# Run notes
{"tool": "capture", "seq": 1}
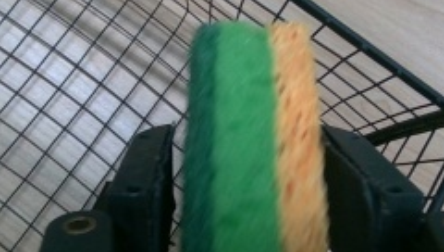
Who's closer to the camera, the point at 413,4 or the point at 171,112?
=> The point at 171,112
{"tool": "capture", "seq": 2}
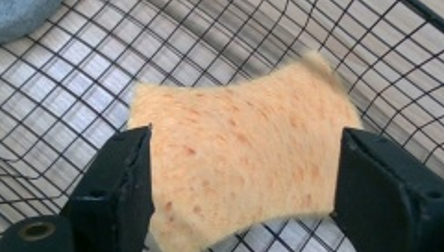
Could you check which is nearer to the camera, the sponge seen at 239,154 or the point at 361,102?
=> The sponge seen at 239,154
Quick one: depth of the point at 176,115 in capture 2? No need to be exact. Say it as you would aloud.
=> Seven inches
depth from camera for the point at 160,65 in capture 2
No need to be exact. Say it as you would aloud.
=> Eight inches
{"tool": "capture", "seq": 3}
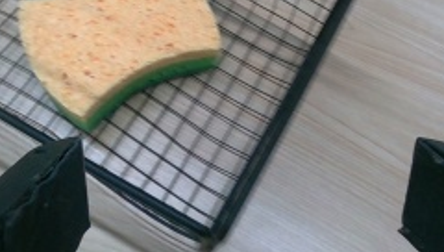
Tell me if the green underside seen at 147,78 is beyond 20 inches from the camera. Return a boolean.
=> False
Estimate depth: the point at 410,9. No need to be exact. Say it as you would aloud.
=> Eleven inches
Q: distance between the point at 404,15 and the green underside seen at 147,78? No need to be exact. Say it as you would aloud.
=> Seven inches
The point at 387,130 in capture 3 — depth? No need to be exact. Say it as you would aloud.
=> Nine inches
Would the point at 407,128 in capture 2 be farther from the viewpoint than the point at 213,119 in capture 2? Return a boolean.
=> True
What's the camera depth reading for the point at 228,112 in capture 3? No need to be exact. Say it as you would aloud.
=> Nine inches
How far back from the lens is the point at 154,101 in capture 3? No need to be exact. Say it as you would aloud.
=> Nine inches
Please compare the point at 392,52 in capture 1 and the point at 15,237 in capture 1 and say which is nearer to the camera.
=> The point at 15,237 in capture 1
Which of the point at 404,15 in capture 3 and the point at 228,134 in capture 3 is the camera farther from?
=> The point at 404,15 in capture 3
